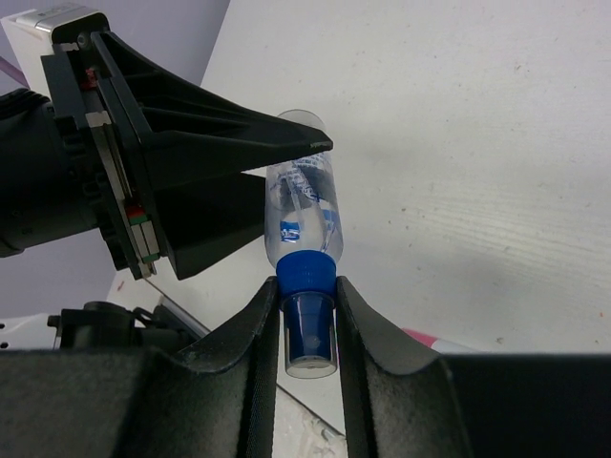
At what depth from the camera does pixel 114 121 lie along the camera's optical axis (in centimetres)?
13.0

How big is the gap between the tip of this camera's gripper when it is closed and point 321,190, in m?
0.038

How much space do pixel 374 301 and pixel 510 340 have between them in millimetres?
104

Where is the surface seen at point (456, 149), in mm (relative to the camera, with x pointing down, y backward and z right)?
(-67, -291, 112)

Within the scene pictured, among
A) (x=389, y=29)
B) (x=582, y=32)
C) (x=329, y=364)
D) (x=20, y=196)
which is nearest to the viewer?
(x=329, y=364)

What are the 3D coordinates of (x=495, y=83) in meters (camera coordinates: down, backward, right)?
(-0.115, -0.283, 0.139)

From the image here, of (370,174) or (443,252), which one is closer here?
(443,252)

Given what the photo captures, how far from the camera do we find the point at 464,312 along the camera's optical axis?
0.839 feet

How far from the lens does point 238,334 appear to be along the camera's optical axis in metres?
0.093

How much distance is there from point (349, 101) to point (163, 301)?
1.247 ft

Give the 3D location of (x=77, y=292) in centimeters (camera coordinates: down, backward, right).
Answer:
(9.9, -64.0, -40.5)

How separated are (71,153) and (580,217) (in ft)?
0.860

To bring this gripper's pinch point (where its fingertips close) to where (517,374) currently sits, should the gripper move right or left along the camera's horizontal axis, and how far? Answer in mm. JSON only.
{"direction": "right", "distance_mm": 19}

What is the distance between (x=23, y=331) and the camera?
1.119 feet

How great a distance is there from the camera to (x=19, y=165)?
0.453 ft

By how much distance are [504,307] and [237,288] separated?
28.9 cm

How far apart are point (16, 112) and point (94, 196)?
4.7cm

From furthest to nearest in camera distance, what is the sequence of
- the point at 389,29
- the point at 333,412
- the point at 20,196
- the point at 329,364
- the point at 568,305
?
the point at 389,29 → the point at 333,412 → the point at 568,305 → the point at 20,196 → the point at 329,364

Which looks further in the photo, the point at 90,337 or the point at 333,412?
the point at 90,337

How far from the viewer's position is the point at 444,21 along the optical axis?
33.1 centimetres

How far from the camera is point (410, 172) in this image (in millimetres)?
315

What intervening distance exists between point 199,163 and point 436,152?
0.720ft

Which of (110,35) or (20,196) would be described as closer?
(20,196)

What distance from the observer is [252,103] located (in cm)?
52.3

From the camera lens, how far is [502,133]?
270 mm

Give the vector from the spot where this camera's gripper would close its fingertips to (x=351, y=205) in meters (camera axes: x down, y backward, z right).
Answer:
(-0.045, -0.200, 0.037)

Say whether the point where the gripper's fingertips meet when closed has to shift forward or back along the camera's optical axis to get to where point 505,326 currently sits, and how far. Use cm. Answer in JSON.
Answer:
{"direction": "forward", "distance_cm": 8.7}
